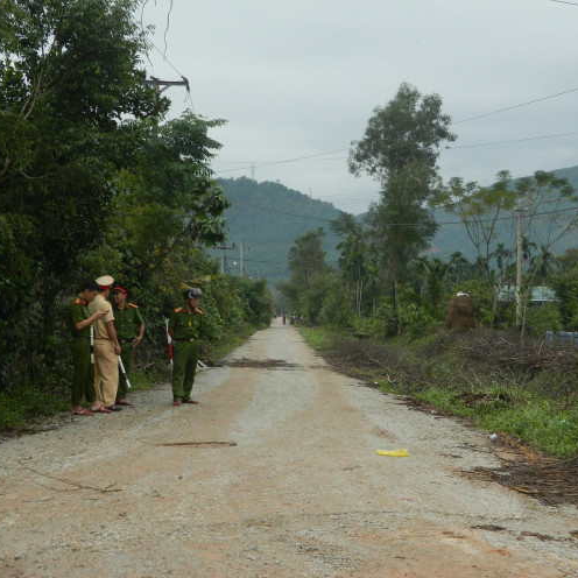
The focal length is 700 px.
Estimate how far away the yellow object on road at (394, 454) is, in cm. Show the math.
Edge pixels: (376, 453), (409, 453)
Actual size ≈ 35.1 cm
Size in pixels = 409 - 376 = 33 px
Distance = focal length * actual size / size in pixels = 700 * 35.1 / 33 = 744.5 cm
